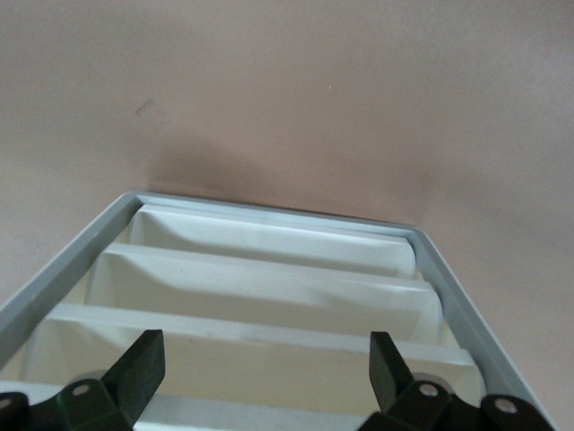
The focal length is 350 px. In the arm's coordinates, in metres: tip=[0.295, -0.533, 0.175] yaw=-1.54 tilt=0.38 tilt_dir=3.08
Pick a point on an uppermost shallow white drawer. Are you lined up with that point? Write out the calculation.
Uppermost shallow white drawer: at (273, 241)
Where the gripper would land: (285, 197)
Offset right in the picture ≈ -0.010 m
Offset up in the picture ≈ -0.033 m
Picture right, in the arm's axes = (cos(yaw), sin(yaw)) = (cos(-1.54), sin(-1.54)) = (0.031, -1.000)
Picture up, in the arm's axes = (-sin(yaw), cos(yaw)) = (1.000, 0.031)
Move = offset right × picture right + offset up × picture up = -0.010 × (0.031, -1.000) + (-0.033) × (1.000, 0.031) = (-0.033, 0.009) m
Goal = tip + move = (0.295, -0.533) + (-0.033, 0.009) = (0.262, -0.524) m
Length of the move = √((-0.033)² + 0.009²) = 0.034 m
Lined up (within 0.02 m)? 0.034 ≥ 0.02, so no
